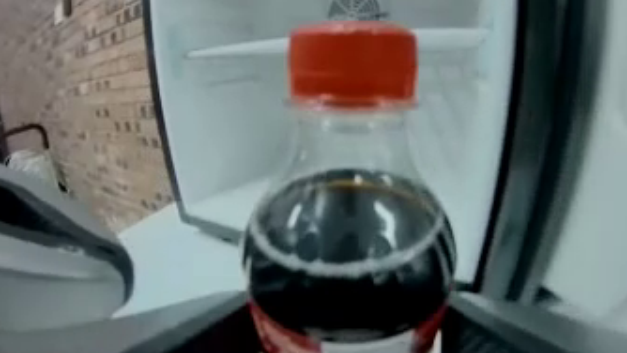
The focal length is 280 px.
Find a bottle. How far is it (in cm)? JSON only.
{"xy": [350, 248], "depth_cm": 5.6}
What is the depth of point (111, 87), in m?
0.971
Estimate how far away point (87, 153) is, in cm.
125.1
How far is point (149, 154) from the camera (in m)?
1.007
